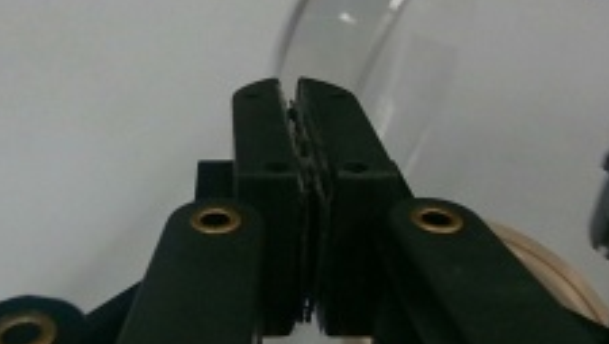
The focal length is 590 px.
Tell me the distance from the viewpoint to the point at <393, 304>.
7.9 centimeters or so.
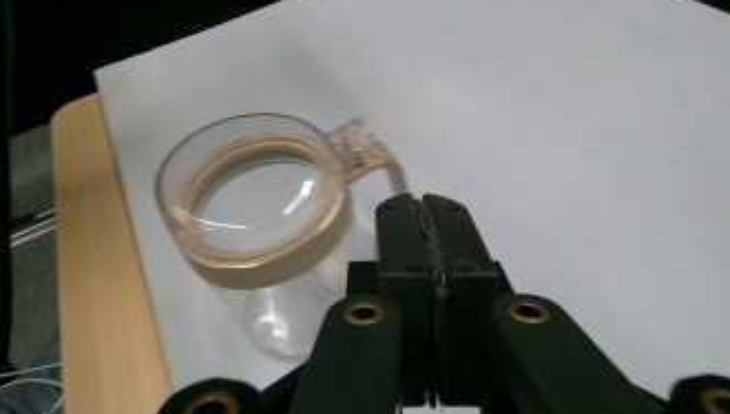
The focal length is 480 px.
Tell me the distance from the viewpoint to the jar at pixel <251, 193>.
22.6 centimeters or so.
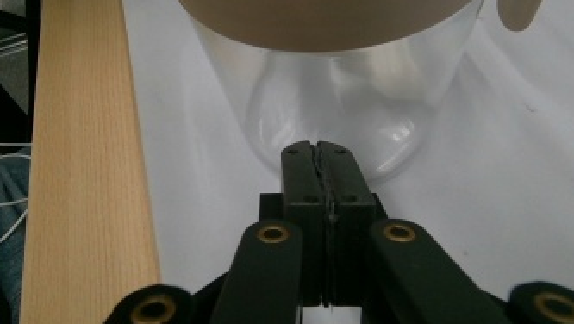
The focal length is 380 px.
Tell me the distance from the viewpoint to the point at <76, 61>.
21.5 centimeters or so.
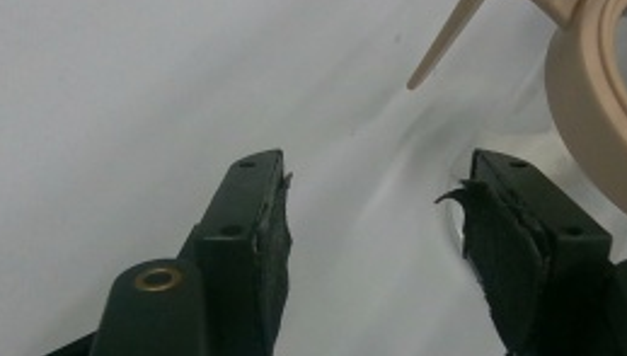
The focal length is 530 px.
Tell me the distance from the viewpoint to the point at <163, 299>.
7.2 centimeters or so.
